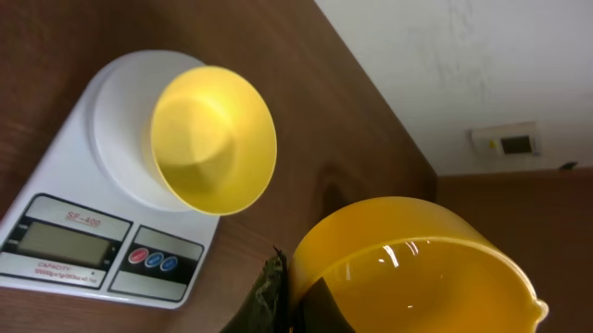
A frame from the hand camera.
For the display at (50, 241) to be deleted by the crop, which half of the frame should be trimmed off, right or left? Left
To bring the display at (50, 241) toward the bright yellow scoop at (213, 134), should the gripper drag it rightward in the image? Yes
